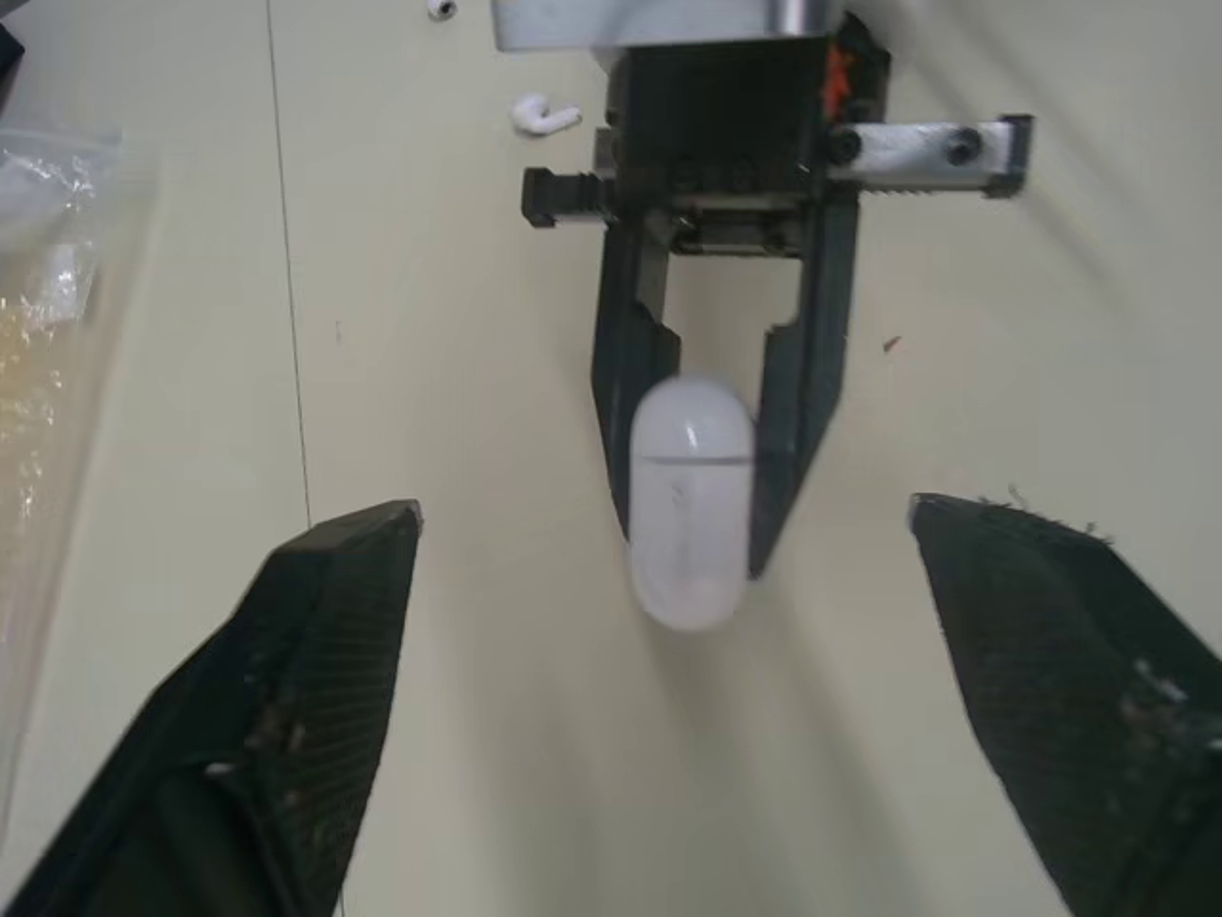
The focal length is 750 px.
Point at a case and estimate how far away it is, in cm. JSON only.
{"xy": [684, 501], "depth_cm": 12.8}
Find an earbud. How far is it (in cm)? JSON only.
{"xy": [545, 115], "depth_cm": 32.8}
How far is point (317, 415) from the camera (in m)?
0.314
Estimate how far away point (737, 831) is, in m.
0.199
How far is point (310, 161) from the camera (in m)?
0.383
